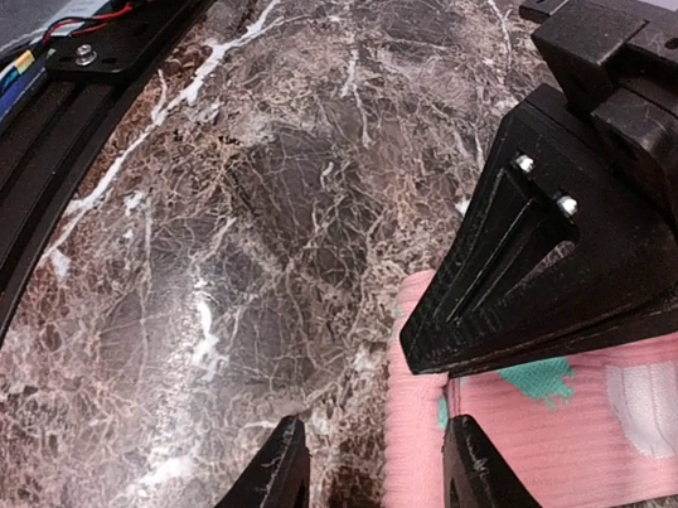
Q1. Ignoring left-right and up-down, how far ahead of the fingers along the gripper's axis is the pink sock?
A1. 17 mm

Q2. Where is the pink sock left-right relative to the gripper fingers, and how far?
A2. 91 mm to the right

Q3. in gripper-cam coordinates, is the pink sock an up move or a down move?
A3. down

